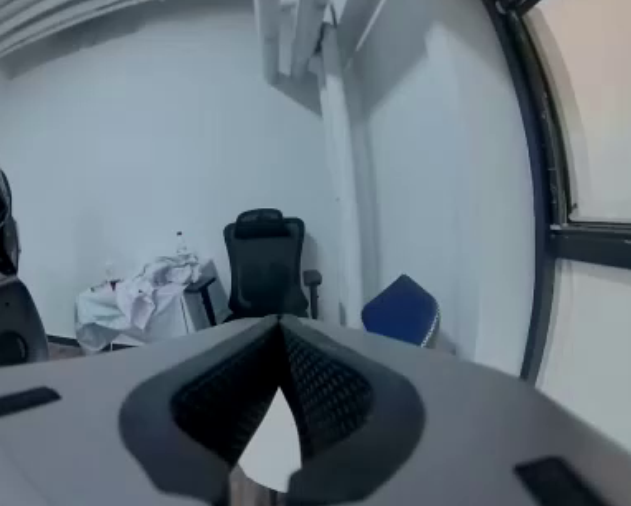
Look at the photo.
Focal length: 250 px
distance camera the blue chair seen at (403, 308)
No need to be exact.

Approximately 0.75 metres.

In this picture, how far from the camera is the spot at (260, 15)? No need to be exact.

Close to 0.79 metres.

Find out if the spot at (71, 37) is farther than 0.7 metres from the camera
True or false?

true

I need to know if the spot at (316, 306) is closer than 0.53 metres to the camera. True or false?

false

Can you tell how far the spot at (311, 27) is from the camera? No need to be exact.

Its depth is about 0.88 metres.

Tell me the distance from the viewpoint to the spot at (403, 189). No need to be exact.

The depth is 1.03 metres.

